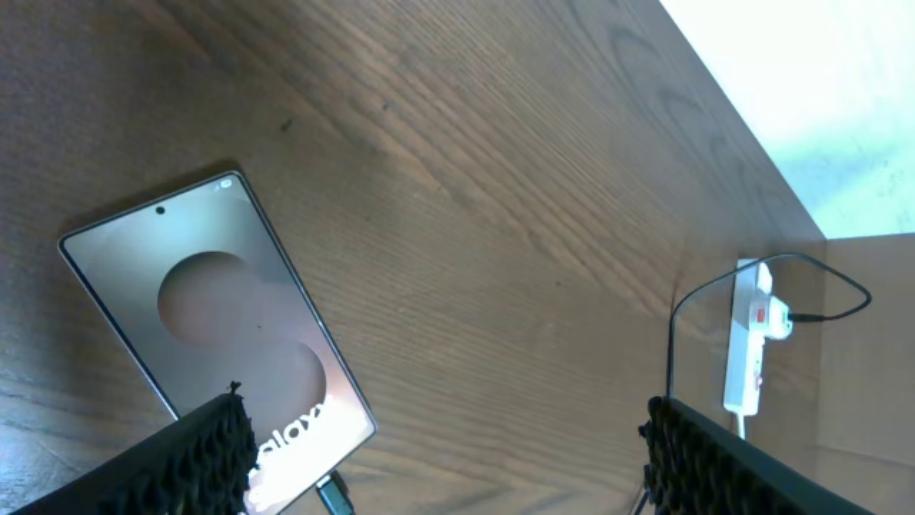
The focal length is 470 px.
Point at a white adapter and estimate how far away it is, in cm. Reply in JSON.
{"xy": [761, 322], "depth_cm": 58.3}
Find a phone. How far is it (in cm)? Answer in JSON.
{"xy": [179, 263], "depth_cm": 20.6}
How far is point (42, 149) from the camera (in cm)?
18.6
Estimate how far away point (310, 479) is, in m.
0.243
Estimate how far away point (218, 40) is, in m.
0.228
